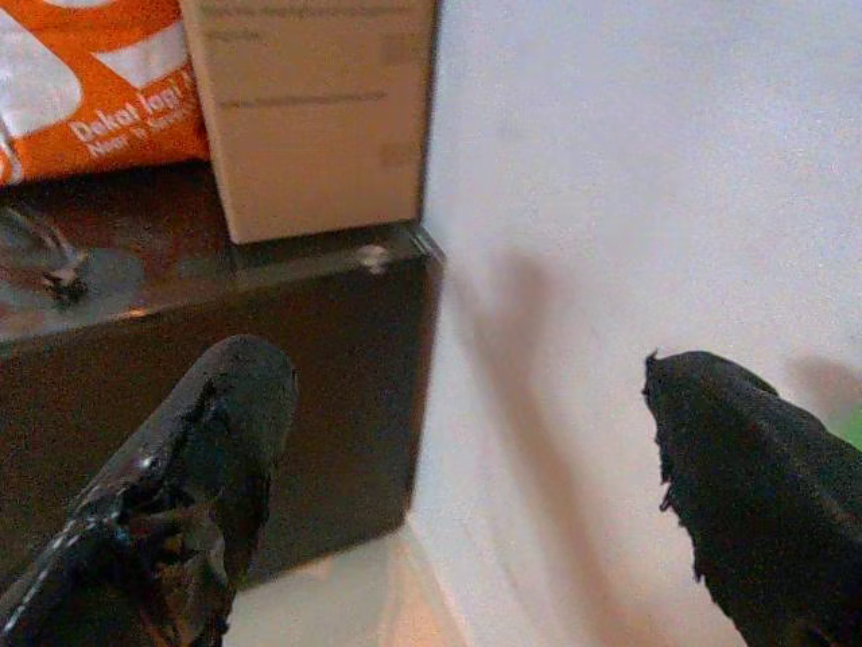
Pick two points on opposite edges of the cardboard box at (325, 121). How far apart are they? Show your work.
Real size ≈ 17.5 cm
Edges: (206, 121), (426, 121)
Size in pixels = 426 - 206 = 220 px
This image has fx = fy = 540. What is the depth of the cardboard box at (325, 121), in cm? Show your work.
Distance from the camera = focal length · real size / size in pixels = 540 · 17.5 / 220 = 43.0 cm
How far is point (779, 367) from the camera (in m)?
0.220
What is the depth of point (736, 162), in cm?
22.2
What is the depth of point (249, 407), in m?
0.078
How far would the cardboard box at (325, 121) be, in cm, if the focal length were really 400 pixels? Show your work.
Distance from the camera = focal length · real size / size in pixels = 400 · 17.5 / 220 = 31.8 cm
